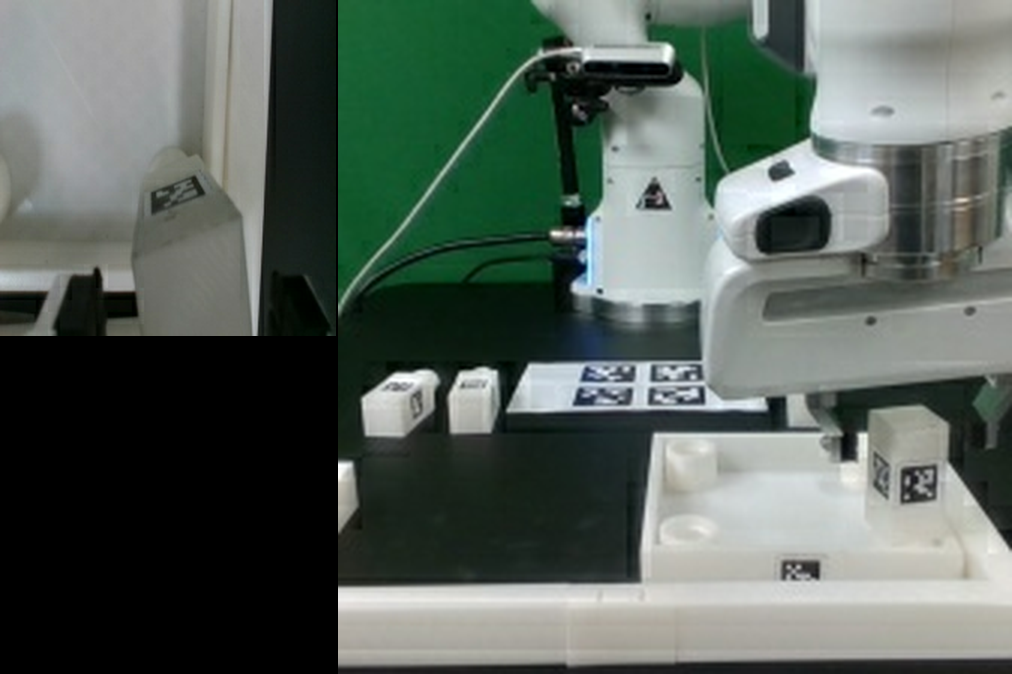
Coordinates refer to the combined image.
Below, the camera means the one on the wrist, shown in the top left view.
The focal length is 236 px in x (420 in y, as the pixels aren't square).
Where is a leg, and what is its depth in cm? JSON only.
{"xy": [192, 249], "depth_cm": 6.5}
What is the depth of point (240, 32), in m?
0.118
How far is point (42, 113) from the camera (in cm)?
13.7
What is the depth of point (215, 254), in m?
0.065
